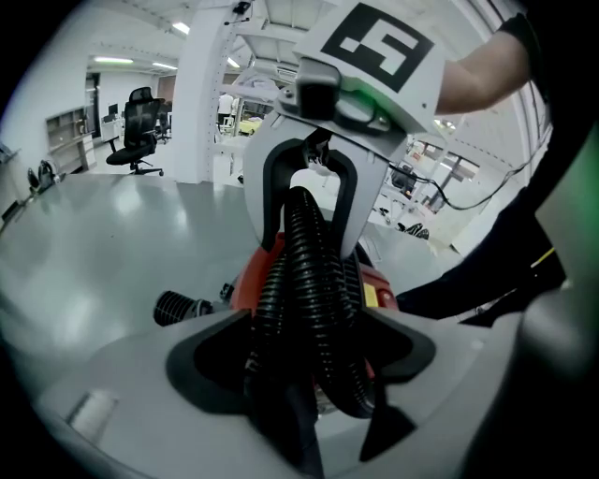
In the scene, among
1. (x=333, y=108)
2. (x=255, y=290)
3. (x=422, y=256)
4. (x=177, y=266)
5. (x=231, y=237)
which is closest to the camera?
(x=333, y=108)

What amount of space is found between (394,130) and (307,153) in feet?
0.282

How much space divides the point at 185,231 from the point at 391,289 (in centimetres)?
128.6

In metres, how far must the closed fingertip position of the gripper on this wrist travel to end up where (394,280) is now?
1.043

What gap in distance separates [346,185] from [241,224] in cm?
79.5

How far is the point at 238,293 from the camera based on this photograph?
130 mm

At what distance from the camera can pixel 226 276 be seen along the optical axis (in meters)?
0.557

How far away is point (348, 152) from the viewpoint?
0.355ft

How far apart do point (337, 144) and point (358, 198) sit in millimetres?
52

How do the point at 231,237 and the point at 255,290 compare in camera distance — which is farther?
the point at 231,237

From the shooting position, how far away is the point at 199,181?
933 mm

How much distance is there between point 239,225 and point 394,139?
2.702ft

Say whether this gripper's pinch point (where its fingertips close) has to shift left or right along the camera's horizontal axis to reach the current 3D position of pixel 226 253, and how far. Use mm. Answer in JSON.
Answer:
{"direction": "left", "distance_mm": 384}

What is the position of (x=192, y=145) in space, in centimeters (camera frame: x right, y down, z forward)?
(-77.0, -64.6, 71.6)

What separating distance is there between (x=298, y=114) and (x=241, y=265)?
2.087ft

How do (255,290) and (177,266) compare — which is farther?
(177,266)

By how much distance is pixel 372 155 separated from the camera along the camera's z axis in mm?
107

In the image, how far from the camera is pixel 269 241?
0.129 m

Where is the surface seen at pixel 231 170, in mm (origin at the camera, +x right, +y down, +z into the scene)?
(-850, -803, 1465)

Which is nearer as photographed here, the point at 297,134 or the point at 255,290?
the point at 297,134

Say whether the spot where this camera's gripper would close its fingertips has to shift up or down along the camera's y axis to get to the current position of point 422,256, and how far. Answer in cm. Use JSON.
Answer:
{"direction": "down", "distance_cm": 15.1}

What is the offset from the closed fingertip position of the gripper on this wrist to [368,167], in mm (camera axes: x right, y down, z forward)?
(48, -115, -1)

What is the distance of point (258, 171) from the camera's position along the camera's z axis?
11.6cm

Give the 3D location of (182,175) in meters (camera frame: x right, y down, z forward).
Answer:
(-0.948, -0.494, 0.841)

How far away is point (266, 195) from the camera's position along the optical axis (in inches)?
4.73

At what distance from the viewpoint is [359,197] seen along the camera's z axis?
0.114m

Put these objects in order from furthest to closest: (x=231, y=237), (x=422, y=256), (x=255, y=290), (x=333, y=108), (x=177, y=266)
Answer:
(x=422, y=256), (x=231, y=237), (x=177, y=266), (x=255, y=290), (x=333, y=108)
